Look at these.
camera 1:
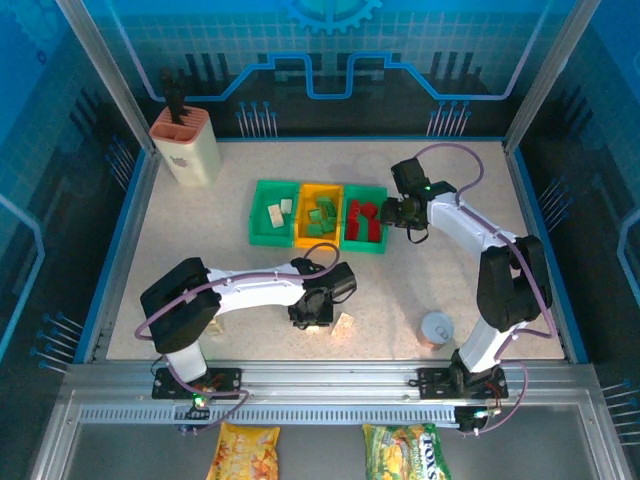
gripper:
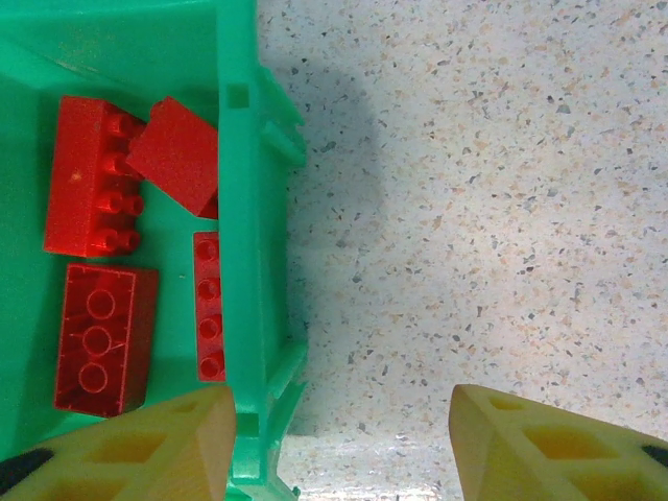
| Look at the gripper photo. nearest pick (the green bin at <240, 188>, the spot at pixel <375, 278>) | the green bin at <240, 188> |
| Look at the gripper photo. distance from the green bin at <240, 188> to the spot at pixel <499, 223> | 11.8 cm |
